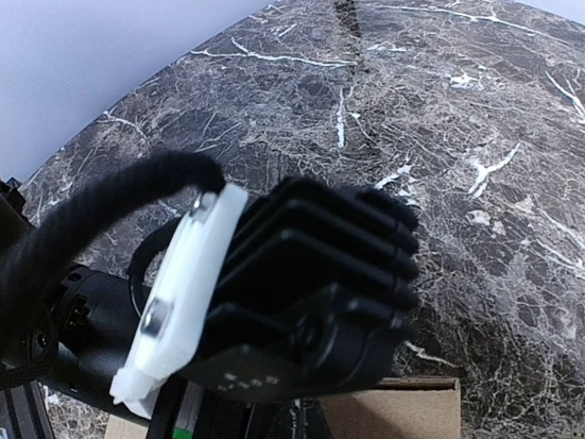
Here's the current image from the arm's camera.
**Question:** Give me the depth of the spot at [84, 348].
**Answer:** 10.8 cm, roughly.

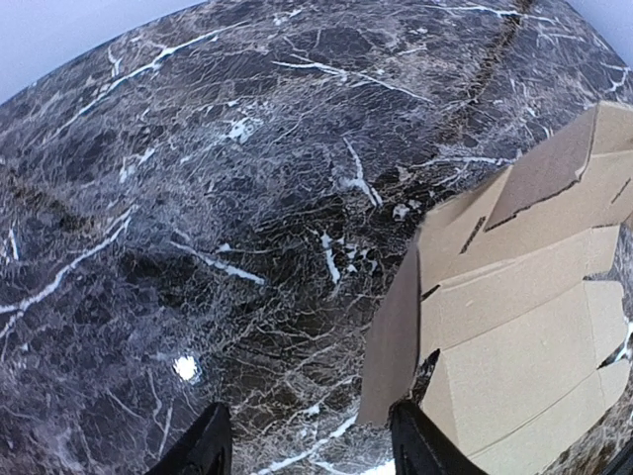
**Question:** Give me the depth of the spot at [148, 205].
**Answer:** 27.2 cm, roughly.

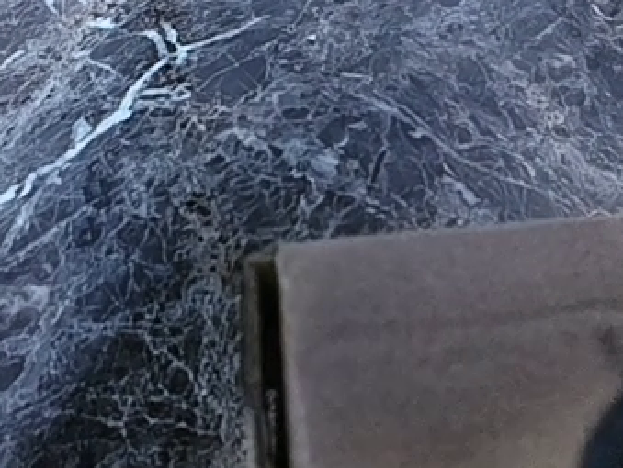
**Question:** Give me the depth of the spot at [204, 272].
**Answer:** 19.6 cm, roughly.

